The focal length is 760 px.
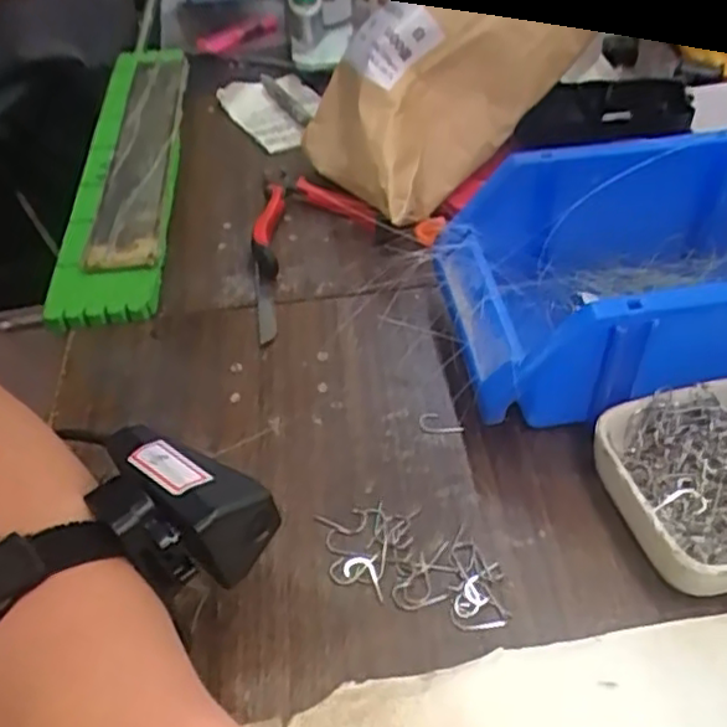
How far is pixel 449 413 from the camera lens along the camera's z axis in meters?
0.360

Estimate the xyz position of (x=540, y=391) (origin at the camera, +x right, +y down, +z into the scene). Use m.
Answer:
(0.078, 0.012, 0.334)

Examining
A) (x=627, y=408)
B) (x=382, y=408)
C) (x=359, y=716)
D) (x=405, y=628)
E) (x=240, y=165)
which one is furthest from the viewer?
(x=240, y=165)

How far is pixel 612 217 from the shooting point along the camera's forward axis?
40.5 cm

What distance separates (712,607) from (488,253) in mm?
190

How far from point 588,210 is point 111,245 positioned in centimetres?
27.2

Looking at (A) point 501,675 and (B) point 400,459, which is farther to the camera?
(B) point 400,459

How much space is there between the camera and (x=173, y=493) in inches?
10.18

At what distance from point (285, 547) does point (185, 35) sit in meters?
0.515

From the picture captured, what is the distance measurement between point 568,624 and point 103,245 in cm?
33.0

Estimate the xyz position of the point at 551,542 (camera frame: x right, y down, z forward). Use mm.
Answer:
(78, 74, 314)

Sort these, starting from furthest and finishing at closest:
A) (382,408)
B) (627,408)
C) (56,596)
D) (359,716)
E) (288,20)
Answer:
(288,20) → (382,408) → (627,408) → (359,716) → (56,596)

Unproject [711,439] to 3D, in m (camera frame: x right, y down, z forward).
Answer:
(0.142, 0.031, 0.309)

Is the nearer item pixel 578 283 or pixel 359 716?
pixel 359 716

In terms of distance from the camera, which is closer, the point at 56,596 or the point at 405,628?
the point at 56,596

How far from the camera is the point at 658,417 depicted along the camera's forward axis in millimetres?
323

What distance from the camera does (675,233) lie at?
1.350 ft

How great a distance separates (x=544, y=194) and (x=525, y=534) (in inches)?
6.65

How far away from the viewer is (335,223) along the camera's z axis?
47.4cm

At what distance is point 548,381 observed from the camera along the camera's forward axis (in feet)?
1.078

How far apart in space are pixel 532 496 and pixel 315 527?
96mm

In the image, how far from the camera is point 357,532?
321mm

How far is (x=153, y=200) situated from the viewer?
473 millimetres
